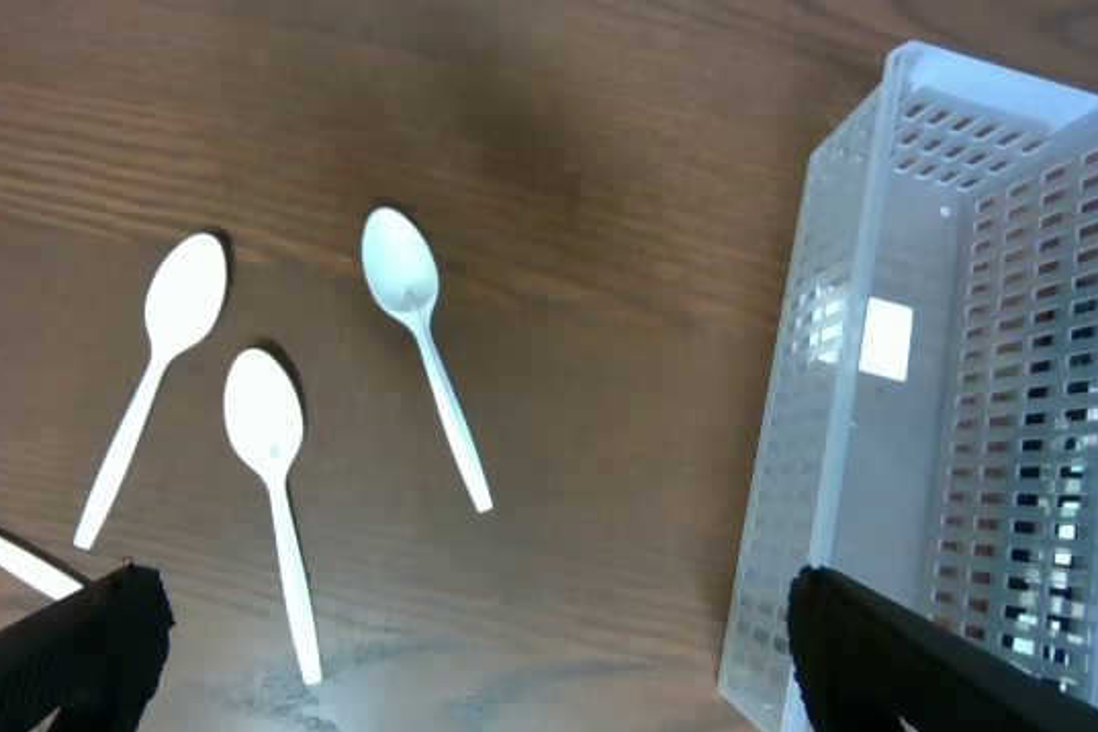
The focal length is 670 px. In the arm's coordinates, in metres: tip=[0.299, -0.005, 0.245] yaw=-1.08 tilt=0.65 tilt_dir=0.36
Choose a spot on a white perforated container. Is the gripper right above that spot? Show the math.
White perforated container: pixel (937, 471)
Where the gripper would land: (417, 528)
Offset right in the picture ≈ 0.293 m
Offset up in the picture ≈ 0.034 m
Picture right, in the arm's axes = (cos(yaw), sin(yaw)) = (cos(-1.08), sin(-1.08)) = (0.471, -0.882)
Picture up, in the arm's axes = (-sin(yaw), cos(yaw)) = (0.882, 0.471)
Move = offset right × picture right + offset up × picture up = 0.293 × (0.471, -0.882) + 0.034 × (0.882, 0.471) = (0.168, -0.242) m
New position = tip + move = (0.299, -0.005) + (0.168, -0.242) = (0.467, -0.247) m
Length of the move = √(0.168² + (-0.242)²) = 0.295 m
Lined up (within 0.02 m)? 0.295 ≥ 0.02, so no
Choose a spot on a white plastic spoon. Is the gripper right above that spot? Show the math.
White plastic spoon: pixel (399, 268)
Where the gripper would land: (417, 528)
Offset right in the picture ≈ -0.013 m
Offset up in the picture ≈ 0.136 m
Picture right, in the arm's axes = (cos(yaw), sin(yaw)) = (cos(-1.08), sin(-1.08)) = (0.471, -0.882)
Picture up, in the arm's axes = (-sin(yaw), cos(yaw)) = (0.882, 0.471)
Move = offset right × picture right + offset up × picture up = -0.013 × (0.471, -0.882) + 0.136 × (0.882, 0.471) = (0.114, 0.076) m
New position = tip + move = (0.299, -0.005) + (0.114, 0.076) = (0.413, 0.071) m
Length of the move = √(0.114² + 0.076²) = 0.137 m
Lined up (within 0.02 m)? 0.137 ≥ 0.02, so no
